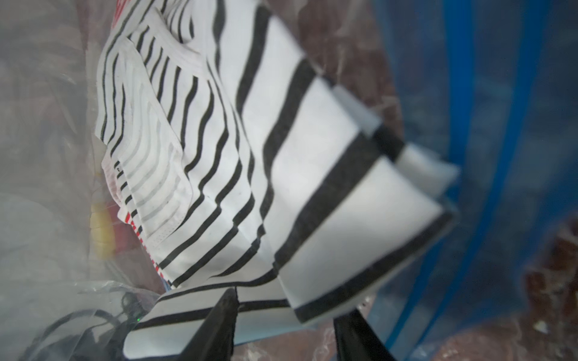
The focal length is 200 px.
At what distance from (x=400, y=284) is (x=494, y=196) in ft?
0.187

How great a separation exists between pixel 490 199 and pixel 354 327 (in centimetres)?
7.4

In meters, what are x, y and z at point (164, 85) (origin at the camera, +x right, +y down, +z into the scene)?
(-0.088, -0.067, 0.152)

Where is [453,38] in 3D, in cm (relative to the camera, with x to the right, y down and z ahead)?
(7.1, -5.5, 8.4)

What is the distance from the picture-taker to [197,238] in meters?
0.163

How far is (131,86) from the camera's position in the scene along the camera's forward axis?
0.186m

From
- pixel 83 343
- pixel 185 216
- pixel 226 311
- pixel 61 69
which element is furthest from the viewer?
pixel 61 69

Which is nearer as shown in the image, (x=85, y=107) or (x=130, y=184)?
(x=130, y=184)

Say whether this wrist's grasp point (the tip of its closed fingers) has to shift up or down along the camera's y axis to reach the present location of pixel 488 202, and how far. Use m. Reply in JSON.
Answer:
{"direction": "up", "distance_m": 0.043}

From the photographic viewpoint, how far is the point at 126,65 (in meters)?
0.184

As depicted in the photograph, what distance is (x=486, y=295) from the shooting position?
0.087m

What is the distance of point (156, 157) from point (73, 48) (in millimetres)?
551

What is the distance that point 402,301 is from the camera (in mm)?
109

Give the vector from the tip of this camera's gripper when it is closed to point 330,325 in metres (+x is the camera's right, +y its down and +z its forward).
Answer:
(0.032, 0.040, 0.042)

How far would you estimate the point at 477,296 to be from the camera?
0.089 meters

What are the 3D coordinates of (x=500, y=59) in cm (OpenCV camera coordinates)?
(8.3, -4.3, 7.7)

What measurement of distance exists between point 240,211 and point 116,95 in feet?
0.608

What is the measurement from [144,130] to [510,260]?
0.252 metres

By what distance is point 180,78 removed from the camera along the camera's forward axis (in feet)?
0.456

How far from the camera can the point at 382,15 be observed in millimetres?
98

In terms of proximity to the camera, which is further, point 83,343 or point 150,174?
point 83,343

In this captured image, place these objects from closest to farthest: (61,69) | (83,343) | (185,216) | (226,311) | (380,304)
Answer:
1. (226,311)
2. (380,304)
3. (185,216)
4. (83,343)
5. (61,69)

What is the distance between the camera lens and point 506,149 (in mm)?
79

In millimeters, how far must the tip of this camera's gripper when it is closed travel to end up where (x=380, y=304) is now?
61

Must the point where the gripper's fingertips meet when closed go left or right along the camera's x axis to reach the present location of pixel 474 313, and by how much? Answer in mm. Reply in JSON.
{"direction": "right", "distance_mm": 85}

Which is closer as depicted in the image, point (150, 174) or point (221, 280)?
point (221, 280)

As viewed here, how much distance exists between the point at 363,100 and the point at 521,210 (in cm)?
7.7
